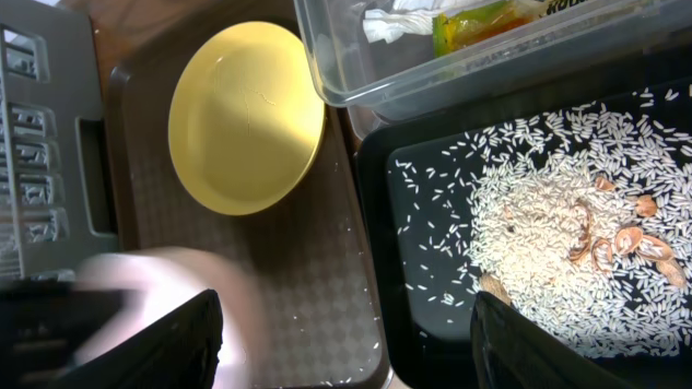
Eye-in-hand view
Q1. How much distance separates the camera from the surface at (534, 79) in centimetres? Tell me briefly.
A1. It's roughly 23.8 cm from the lens.

Q2. distance from camera to the surface at (675, 19) in centimetres? Tell me briefly.
A2. 19.9 cm, roughly.

Q3. How far does the surface at (35, 243) lie from the point of view of this shot in centimetres? Tell me briefly.
A3. 35.6 cm.

Q4. camera to the surface at (280, 213) distance pls
(Unit: centimetres) Tell me briefly.
A4. The depth is 33.6 cm.

Q5. Is the surface at (657, 187) in excess of 50 cm from the lens?
A5. no

Q6. What's the as-the-crow-flies distance from the surface at (280, 213) to the surface at (35, 243) in centimetres? Tell me briefly.
A6. The distance is about 25.8 cm.

Q7. Range to the surface at (638, 58) in centimetres? Tell me briefly.
A7. 22.4 cm or so.

